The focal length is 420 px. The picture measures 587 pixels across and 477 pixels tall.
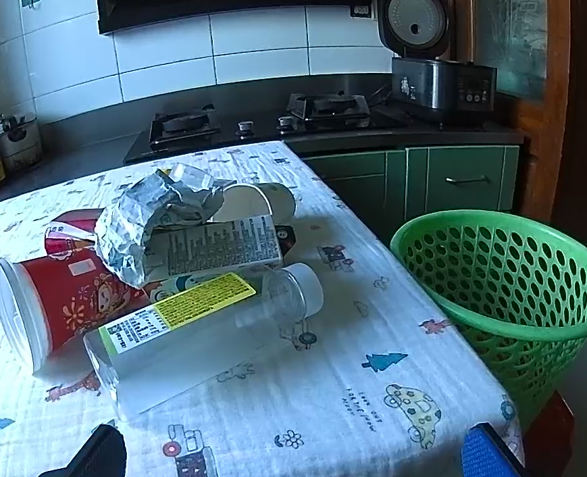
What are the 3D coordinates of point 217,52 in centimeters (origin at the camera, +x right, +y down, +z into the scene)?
(-25.3, -64.6, 131.0)

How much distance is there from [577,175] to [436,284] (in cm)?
85.0

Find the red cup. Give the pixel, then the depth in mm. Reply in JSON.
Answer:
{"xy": [55, 311], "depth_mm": 263}

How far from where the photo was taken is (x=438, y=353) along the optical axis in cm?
26.9

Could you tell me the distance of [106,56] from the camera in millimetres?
1218

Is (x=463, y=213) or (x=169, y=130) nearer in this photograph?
(x=463, y=213)

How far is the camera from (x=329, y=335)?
296mm

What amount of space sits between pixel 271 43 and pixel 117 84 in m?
0.536

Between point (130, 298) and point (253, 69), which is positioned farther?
point (253, 69)

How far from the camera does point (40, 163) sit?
45.75 inches

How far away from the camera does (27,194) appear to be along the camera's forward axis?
2.598 feet

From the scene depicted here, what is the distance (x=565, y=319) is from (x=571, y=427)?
179mm

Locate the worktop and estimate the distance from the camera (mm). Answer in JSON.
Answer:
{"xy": [332, 460], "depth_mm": 200}

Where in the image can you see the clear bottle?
(204,332)

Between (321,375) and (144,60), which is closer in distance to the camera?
(321,375)

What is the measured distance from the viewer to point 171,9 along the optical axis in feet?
3.825

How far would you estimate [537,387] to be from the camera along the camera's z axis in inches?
14.28

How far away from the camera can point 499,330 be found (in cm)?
31.1

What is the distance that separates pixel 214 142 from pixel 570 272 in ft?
2.748

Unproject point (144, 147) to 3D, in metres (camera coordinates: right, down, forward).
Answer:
(-0.398, -0.256, 1.059)
